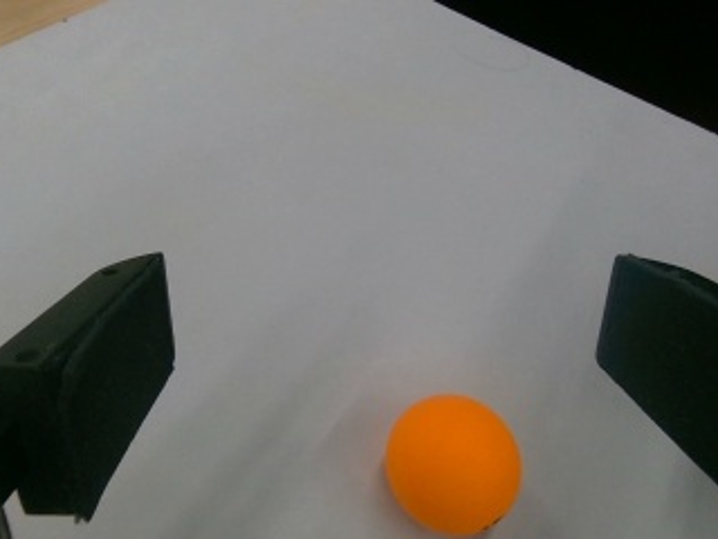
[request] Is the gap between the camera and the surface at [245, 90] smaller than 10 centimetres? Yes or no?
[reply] no
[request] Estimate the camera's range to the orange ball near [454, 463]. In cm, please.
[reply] 13.4 centimetres
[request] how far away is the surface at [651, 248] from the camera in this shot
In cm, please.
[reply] 25.0 centimetres
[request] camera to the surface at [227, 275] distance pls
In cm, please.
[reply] 19.4 centimetres
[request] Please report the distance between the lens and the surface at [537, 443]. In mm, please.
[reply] 182 millimetres
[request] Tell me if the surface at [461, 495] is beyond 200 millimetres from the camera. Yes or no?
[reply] no
